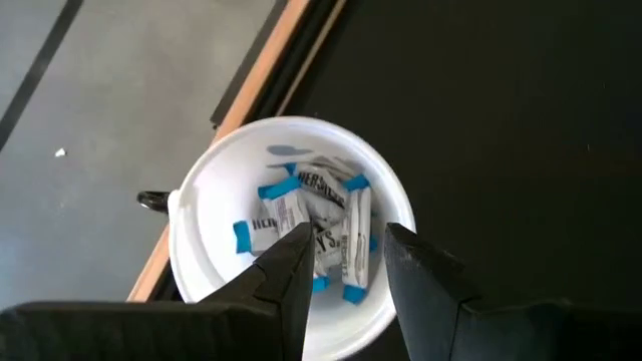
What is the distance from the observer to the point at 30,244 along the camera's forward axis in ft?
4.315

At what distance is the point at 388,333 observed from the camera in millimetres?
289

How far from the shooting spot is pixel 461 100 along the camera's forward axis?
300mm

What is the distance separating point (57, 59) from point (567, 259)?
1.821 m

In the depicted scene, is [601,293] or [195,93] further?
[195,93]

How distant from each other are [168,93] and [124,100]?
0.190 metres

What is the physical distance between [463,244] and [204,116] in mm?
1186

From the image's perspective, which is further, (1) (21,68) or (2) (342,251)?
(1) (21,68)

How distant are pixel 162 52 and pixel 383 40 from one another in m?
1.284

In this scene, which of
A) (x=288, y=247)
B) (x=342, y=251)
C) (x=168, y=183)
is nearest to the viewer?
(x=288, y=247)

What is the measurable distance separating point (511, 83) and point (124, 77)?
1461mm

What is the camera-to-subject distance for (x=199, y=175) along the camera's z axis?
206 millimetres

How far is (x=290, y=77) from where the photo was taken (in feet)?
1.037

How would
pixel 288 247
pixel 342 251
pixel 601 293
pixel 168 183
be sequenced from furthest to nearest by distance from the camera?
pixel 168 183 > pixel 601 293 > pixel 342 251 > pixel 288 247

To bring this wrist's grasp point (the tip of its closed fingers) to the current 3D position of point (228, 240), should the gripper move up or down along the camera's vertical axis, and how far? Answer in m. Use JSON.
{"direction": "down", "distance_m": 0.025}

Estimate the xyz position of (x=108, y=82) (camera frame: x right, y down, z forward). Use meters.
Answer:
(-0.884, -0.415, 1.326)

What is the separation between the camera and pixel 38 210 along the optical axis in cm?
132.2

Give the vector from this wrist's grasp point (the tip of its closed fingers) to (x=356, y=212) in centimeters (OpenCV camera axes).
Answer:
(1.4, 0.2, 13.0)

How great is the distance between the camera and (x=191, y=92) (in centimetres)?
128.0

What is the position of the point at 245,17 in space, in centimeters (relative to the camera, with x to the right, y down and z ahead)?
(-30.8, -65.5, 127.6)

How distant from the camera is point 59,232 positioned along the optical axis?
4.280 feet

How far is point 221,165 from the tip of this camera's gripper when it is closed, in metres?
0.138

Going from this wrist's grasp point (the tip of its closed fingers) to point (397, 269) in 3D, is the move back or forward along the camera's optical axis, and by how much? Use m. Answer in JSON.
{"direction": "back", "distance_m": 0.020}

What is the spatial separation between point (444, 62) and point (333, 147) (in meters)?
0.160

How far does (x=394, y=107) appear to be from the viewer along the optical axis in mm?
307

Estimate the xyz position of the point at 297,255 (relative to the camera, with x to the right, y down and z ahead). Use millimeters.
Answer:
(-6, 17, 79)

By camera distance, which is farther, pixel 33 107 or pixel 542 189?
pixel 33 107
